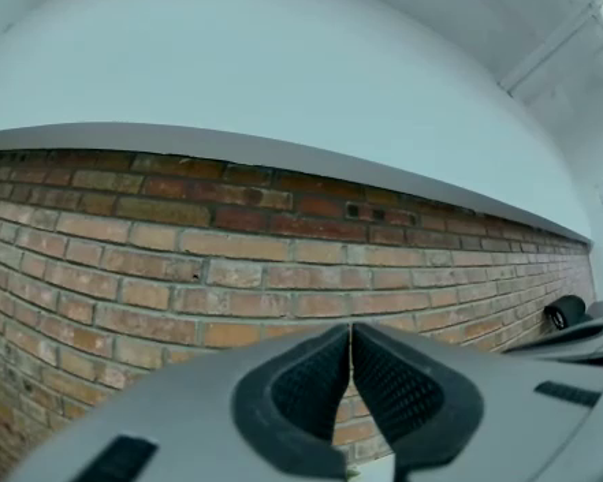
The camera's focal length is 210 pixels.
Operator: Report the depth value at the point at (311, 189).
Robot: 48.7cm.
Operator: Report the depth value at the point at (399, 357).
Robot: 7.1cm.
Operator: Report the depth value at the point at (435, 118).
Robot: 48.2cm.
